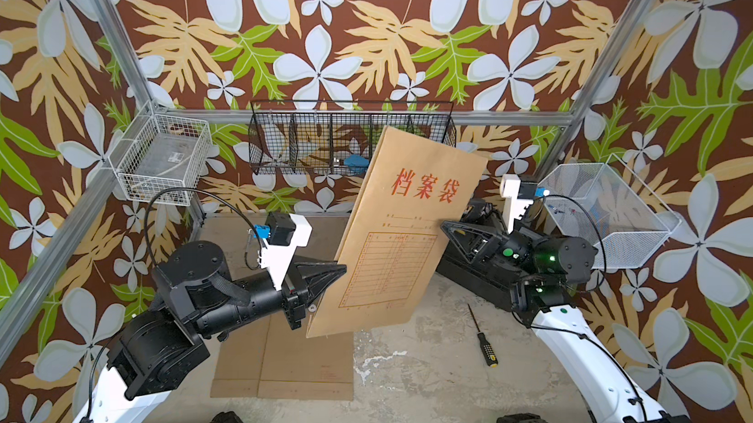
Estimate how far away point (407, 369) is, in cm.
88.0
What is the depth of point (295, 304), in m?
0.402
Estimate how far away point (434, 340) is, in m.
0.932
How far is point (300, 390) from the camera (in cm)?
83.3
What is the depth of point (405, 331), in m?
0.942
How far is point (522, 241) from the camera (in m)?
0.557
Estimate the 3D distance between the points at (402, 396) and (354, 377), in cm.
13.0
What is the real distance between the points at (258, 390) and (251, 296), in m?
0.525
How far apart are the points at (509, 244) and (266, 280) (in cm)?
37.8
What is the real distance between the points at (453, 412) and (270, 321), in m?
0.534
